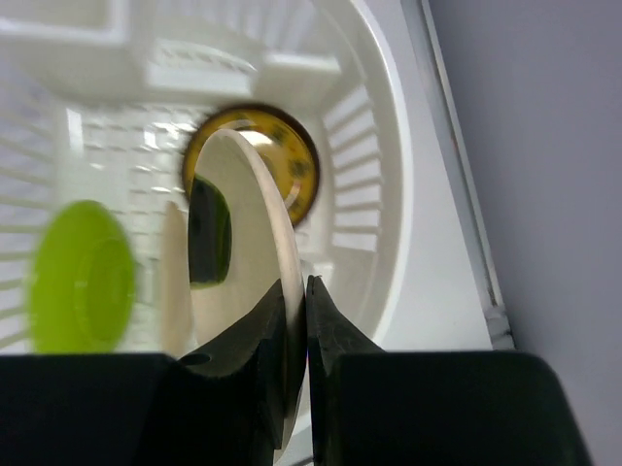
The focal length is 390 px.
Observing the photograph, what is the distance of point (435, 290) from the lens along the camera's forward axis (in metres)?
0.479

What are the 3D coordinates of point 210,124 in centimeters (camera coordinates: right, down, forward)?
(-10.7, -11.6, 39.9)

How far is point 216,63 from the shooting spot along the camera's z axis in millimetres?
369

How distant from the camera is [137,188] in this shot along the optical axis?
0.395 m

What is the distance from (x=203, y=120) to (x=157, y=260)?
0.155 metres

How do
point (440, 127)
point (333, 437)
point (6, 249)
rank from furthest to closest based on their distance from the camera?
point (440, 127)
point (6, 249)
point (333, 437)

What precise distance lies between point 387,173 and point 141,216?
252 mm

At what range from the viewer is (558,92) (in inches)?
14.36

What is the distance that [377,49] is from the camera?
288 mm

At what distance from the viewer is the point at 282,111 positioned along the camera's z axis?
40.6 cm

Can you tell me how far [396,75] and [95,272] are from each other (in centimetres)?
29.0

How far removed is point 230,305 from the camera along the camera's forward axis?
0.214 meters

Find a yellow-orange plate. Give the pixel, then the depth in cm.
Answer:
[296,164], 41.6 cm

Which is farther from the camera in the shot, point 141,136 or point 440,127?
point 440,127

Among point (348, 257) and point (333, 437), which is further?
point (348, 257)

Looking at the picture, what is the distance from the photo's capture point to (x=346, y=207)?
39.3 centimetres

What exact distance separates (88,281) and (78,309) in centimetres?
2.5

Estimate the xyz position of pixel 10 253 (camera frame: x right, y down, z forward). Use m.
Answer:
(-0.291, 0.017, 0.364)
